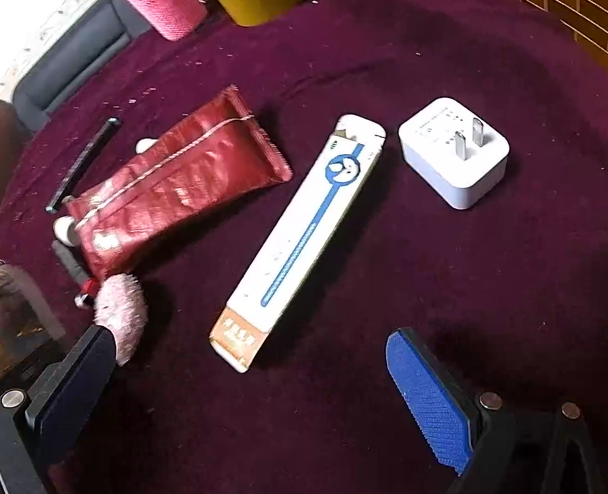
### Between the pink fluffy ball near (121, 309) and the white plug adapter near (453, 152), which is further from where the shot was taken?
Looks like the pink fluffy ball.

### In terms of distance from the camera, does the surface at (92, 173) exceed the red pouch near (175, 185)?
yes

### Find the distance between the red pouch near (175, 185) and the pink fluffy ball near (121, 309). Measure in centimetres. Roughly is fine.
roughly 9 cm

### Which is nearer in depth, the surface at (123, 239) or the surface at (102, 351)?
The surface at (102, 351) is the nearer one.

